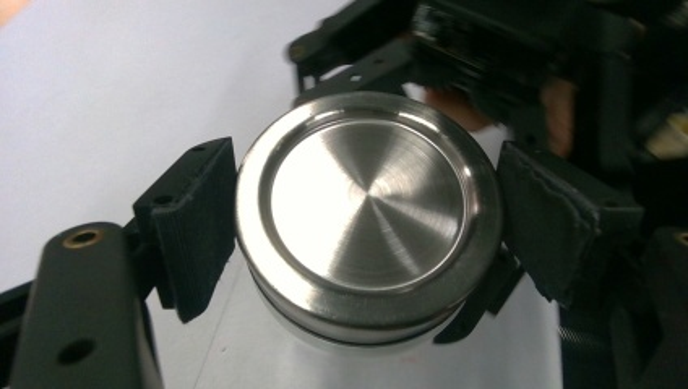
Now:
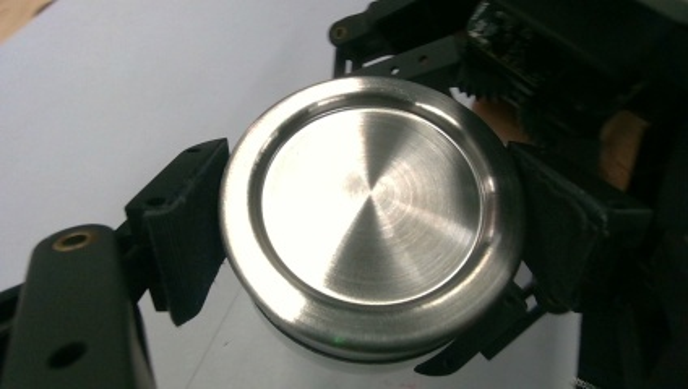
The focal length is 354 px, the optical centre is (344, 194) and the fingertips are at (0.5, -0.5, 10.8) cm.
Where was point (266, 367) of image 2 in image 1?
[269, 365]
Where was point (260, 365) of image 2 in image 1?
[262, 365]
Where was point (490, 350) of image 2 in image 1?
[494, 307]
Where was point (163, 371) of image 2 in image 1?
[167, 377]
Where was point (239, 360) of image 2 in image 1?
[240, 363]
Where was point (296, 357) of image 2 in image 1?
[303, 350]
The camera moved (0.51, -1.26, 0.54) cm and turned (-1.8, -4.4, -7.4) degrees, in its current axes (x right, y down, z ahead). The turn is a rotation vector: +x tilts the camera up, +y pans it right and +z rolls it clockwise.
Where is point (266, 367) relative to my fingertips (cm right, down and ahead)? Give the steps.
In image 1: (269, 365)
Lens distortion: small
Corrected for the turn = (269, 365) rotated by (1.8, 4.4, 7.4) degrees = (278, 340)
Disparity in y = 340 - 367 = -27 px
Pixels from centre = 340 - 194 = 146 px
Depth = (focal length * move down - pixels from centre * move ahead) / disparity = (354 * (-1.26) - 146 * 0.54) / (-27) = (-446.04 - 78.84) / (-27) = -524.88 / (-27) = 19.4 cm
Right of the camera = (x - centre x) * depth / focal length = (266 - 344) * 19.4 / 354 = -4.3 cm
Down from the camera = (y - centre y) * depth / focal length = (367 - 194) * 19.4 / 354 = 9.5 cm
From the fingertips = (right, down, depth) - fingertips = (-4.3, 9.5, 19.4) - (0.5, -0.5, 10.8) = (-4.8, 10.0, 8.6) cm
Between the fingers? no
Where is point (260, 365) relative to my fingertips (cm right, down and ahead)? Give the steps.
In image 1: (262, 365)
Lens distortion: small
Corrected for the turn = (262, 365) rotated by (1.8, 4.4, 7.4) degrees = (271, 339)
Disparity in y = 339 - 365 = -26 px
Pixels from centre = 339 - 194 = 145 px
Depth = (focal length * move down - pixels from centre * move ahead) / disparity = (354 * (-1.26) - 145 * 0.54) / (-26) = (-446.04 - 78.3) / (-26) = -524.34 / (-26) = 20.2 cm
Right of the camera = (x - centre x) * depth / focal length = (260 - 344) * 20.2 / 354 = -4.8 cm
Down from the camera = (y - centre y) * depth / focal length = (365 - 194) * 20.2 / 354 = 9.8 cm
From the fingertips = (right, down, depth) - fingertips = (-4.8, 9.8, 20.2) - (0.5, -0.5, 10.8) = (-5.3, 10.3, 9.4) cm
Between the fingers? no
